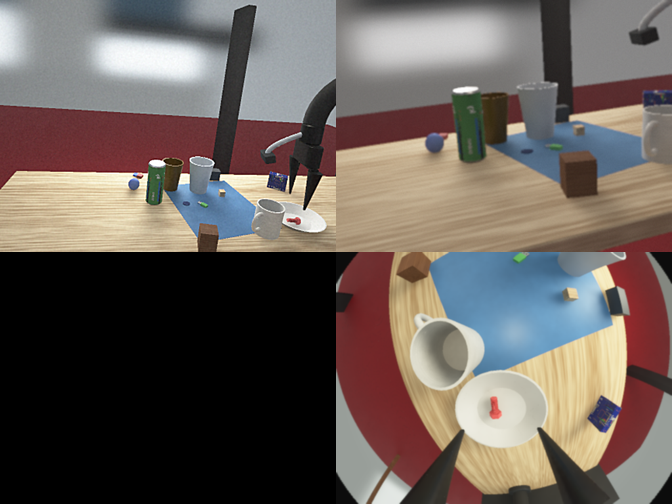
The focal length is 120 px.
Question: Who is nearer to the camera, the block at (569, 295) or point (382, 417)?
Answer: block at (569, 295)

Question: Who is nearer to the camera, the USB stick at (520, 257) or the box at (604, 414)?
Answer: USB stick

Question: The mug at (444, 352) and the plate at (512, 403): which is further from the camera?
Answer: plate

Question: Assess if point (558, 383) is at a larger distance from the camera than point (379, 403).
Answer: No

Question: Give the 3D distance separating the box at (604, 414) and the block at (569, 295). (Unit: mm)
Answer: 244

Question: is the camera less than 300 millimeters away from the bolt at (495, 409)
Answer: Yes

